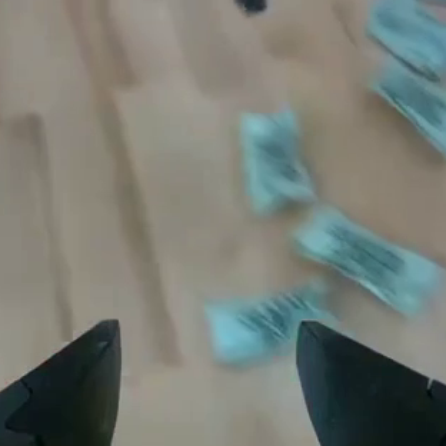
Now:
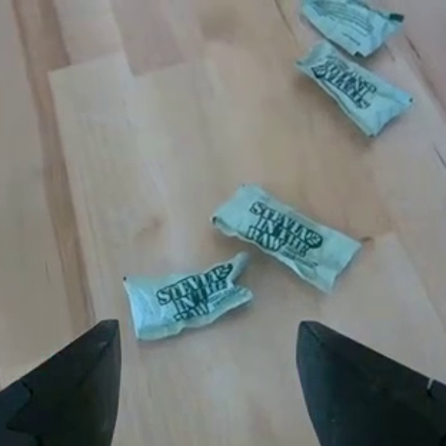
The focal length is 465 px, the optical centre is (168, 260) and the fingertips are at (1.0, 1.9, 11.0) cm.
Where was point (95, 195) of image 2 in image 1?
[170, 218]
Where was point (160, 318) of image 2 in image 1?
[242, 340]
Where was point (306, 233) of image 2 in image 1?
[387, 257]
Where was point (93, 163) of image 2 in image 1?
[166, 186]
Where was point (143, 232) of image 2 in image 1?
[222, 256]
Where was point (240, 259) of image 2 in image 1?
[322, 283]
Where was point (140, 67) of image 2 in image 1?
[206, 87]
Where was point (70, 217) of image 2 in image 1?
[147, 241]
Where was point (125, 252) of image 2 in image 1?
[205, 276]
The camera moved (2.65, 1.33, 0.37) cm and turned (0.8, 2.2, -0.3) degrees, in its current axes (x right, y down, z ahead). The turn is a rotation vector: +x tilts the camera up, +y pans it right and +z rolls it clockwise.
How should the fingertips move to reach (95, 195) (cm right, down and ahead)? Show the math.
In image 1: (170, 218)
Lens distortion: small
With the camera's turn undone = (170, 218) rotated by (-0.8, -2.2, 0.3) degrees = (152, 224)
Shift in x = 152 - 95 = 57 px
Pixels from centre = 152 - 168 = -16 px
Depth = (focal length * move right - pixels from centre * move ahead) / shift = (465 * 2.65 - (-16) * 0.37) / 57 = (1232.25 - (-5.92)) / 57 = 1238.17 / 57 = 21.7 cm
Right of the camera = (x - centre x) * depth / focal length = (95 - 168) * 21.7 / 465 = -3.4 cm
Down from the camera = (y - centre y) * depth / focal length = (195 - 260) * 21.7 / 465 = -3.0 cm
From the fingertips = (right, down, depth) - fingertips = (-3.4, -3.0, 21.7) - (1.0, 1.9, 11.0) = (-4.4, -4.9, 10.7) cm
Is that point where the fingertips would close? no
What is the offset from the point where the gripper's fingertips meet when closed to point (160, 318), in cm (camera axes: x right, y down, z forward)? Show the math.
In image 1: (242, 340)
Lens distortion: small
With the camera's turn undone = (242, 340) rotated by (-0.8, -2.2, 0.3) degrees = (224, 347)
Shift in x = 224 - 160 = 64 px
Pixels from centre = 224 - 168 = 56 px
Depth = (focal length * move right - pixels from centre * move ahead) / shift = (465 * 2.65 - 56 * 0.37) / 64 = (1232.25 - 20.72) / 64 = 1211.53 / 64 = 18.9 cm
Right of the camera = (x - centre x) * depth / focal length = (160 - 168) * 18.9 / 465 = -0.3 cm
Down from the camera = (y - centre y) * depth / focal length = (318 - 260) * 18.9 / 465 = 2.4 cm
From the fingertips = (right, down, depth) - fingertips = (-0.3, 2.4, 18.9) - (1.0, 1.9, 11.0) = (-1.3, 0.5, 7.9) cm
Is that point where the fingertips would close? no
